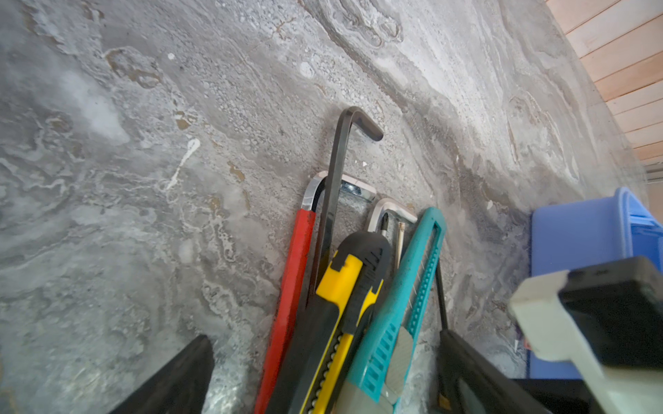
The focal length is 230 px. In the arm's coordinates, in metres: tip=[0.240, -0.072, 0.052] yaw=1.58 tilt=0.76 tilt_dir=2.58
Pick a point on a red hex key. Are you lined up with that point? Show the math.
Red hex key: at (295, 280)
Spot straight below the gripper: (305, 332)
Error right in the picture ~ 0.001 m
Error up in the picture ~ 0.021 m
Picture right, in the arm's axes = (cos(yaw), sin(yaw)) = (cos(1.58), sin(1.58)) = (-0.009, 1.000)
Picture up, in the arm's axes = (-sin(yaw), cos(yaw)) = (-1.000, -0.009)
Move = error right * picture right + error up * picture up = 0.001 * (-0.009, 1.000) + 0.021 * (-1.000, -0.009) = (-0.021, 0.001) m
Goal = tip + move = (0.240, -0.072) + (-0.021, 0.001) = (0.219, -0.071) m
Distance to move = sqrt((-0.021)**2 + 0.001**2) = 0.021 m
Lined up (within 0.02 m)? 0.021 >= 0.02, so no
